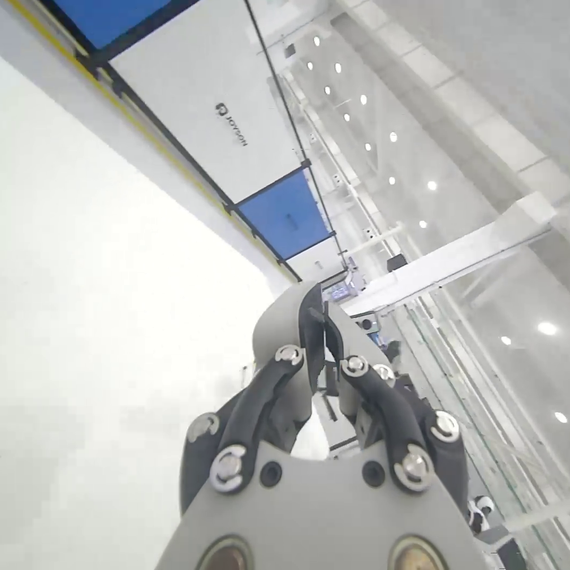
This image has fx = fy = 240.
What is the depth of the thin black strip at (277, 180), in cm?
203.9
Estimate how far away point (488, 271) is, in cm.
372.9
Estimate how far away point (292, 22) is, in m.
3.644
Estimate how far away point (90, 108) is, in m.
1.163
